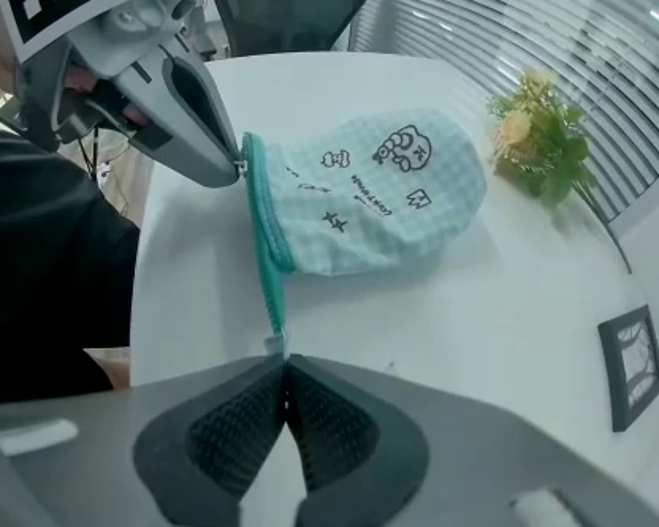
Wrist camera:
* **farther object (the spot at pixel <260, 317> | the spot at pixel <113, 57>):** The spot at pixel <260, 317>
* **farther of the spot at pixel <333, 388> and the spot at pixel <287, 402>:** The spot at pixel <287, 402>
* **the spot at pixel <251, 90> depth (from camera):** 29.5cm
